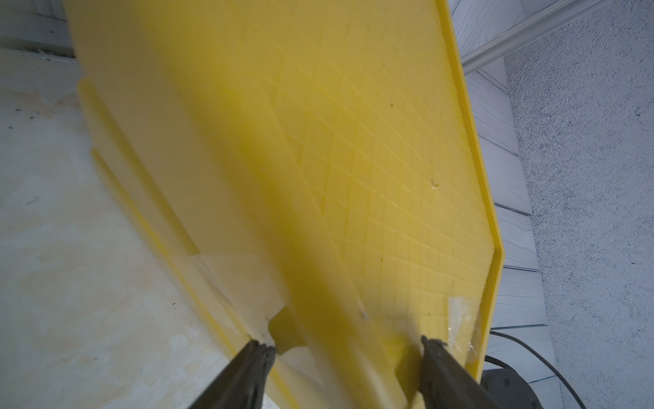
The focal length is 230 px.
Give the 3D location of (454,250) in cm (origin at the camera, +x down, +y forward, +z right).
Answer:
(2.0, 12.6, 6.7)

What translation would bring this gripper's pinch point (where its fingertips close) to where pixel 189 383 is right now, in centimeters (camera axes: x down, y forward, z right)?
(9.9, 11.7, -13.3)

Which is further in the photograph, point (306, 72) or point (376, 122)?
point (376, 122)

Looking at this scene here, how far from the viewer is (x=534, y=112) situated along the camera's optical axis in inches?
18.58

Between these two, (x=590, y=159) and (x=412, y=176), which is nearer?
(x=412, y=176)

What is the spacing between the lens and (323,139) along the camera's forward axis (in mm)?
64

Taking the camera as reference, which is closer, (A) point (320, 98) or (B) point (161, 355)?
(A) point (320, 98)

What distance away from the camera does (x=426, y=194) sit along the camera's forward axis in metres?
0.10

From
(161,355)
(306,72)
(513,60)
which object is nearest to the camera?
(306,72)

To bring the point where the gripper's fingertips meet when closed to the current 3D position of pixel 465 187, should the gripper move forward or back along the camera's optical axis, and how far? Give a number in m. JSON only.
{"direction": "forward", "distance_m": 0.053}

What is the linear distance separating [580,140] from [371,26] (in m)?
0.58

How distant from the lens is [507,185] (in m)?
0.51

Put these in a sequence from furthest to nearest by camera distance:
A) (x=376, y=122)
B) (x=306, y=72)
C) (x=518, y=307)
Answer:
(x=518, y=307) > (x=376, y=122) > (x=306, y=72)

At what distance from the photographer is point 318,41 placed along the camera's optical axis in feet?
0.22

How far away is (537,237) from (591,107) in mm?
253

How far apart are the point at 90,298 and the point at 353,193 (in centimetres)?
22.9

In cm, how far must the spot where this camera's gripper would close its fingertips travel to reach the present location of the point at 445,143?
11.3

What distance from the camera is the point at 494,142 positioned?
0.50 metres

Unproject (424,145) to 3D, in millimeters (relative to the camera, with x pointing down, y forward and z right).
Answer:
(-29, 108, 44)

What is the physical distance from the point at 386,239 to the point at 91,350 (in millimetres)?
238

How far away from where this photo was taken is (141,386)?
0.621 ft

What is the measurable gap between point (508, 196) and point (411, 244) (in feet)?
1.80

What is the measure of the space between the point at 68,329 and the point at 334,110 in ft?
0.80

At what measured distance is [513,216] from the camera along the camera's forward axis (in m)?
0.51

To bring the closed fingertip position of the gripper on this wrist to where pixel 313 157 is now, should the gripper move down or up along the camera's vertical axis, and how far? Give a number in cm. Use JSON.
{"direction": "up", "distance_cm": 6.4}

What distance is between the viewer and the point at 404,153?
0.09 meters

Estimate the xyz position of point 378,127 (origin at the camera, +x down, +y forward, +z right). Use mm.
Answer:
(-28, 82, 17)
